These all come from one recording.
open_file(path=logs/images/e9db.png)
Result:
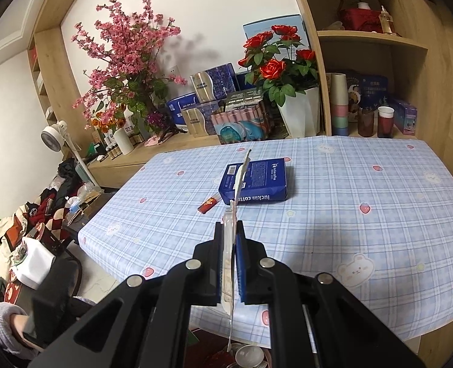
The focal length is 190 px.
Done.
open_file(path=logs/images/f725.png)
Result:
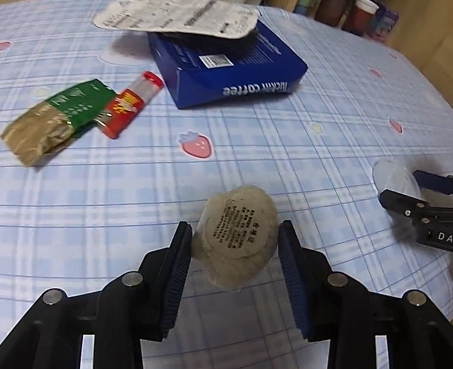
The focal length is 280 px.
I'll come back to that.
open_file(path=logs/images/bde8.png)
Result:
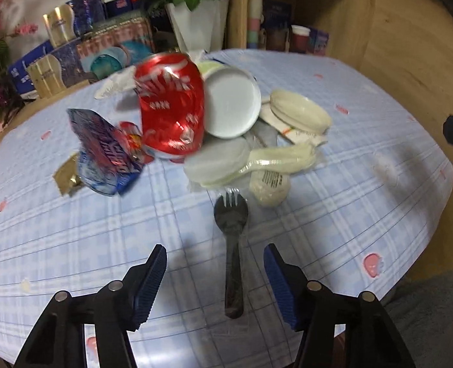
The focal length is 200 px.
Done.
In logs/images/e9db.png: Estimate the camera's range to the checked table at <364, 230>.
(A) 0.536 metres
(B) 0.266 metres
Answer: B
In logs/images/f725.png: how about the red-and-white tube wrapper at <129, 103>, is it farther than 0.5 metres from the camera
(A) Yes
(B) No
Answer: B
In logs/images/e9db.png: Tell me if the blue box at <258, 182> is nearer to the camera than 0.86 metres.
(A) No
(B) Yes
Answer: B
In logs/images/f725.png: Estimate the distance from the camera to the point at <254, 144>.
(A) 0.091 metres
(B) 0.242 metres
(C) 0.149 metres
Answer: B
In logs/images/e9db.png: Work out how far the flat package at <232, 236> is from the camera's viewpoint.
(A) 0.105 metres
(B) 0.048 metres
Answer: A
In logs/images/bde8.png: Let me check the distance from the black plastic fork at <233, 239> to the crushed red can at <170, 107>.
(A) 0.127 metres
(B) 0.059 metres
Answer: A
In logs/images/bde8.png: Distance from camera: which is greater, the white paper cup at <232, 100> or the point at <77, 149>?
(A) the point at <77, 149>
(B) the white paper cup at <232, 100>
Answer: A
